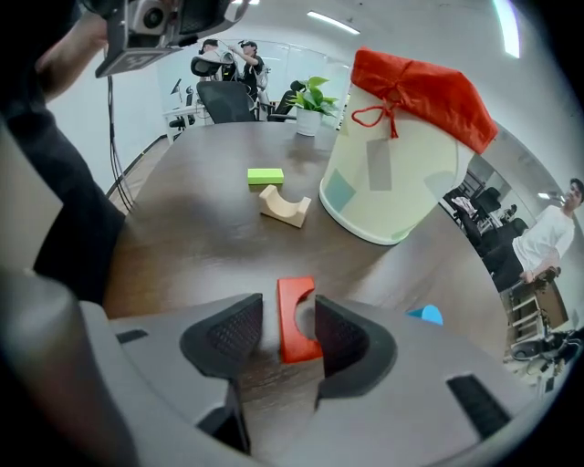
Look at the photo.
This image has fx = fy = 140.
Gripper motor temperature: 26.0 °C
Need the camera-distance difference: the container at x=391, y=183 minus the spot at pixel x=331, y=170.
-6 cm
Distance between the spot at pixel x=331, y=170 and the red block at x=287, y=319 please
19 cm
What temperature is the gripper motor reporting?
26.0 °C
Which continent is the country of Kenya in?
Africa
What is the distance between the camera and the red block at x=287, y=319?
11 cm
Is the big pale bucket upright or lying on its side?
Upright
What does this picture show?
A gripper is positioned around a red arched block on a dark wooden table, with other toy blocks, a pale bucket with a red fabric top and a potted plant further back in an office-like room.
